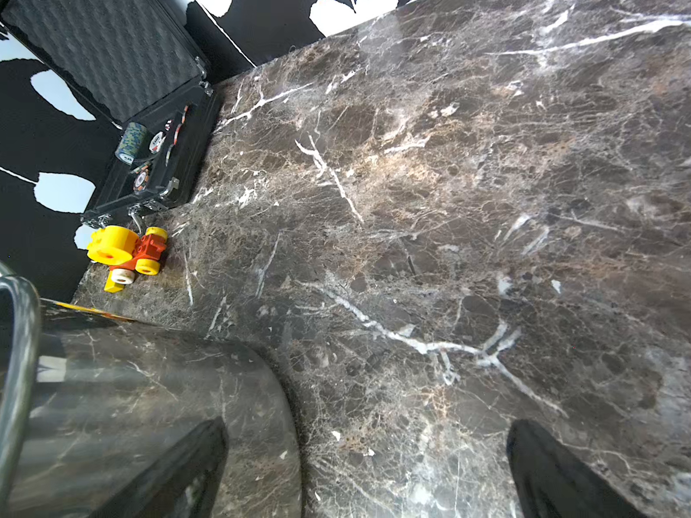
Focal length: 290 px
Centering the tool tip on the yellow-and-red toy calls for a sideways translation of 12.8 inches to the left.
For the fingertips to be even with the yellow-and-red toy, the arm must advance 11.6 inches.
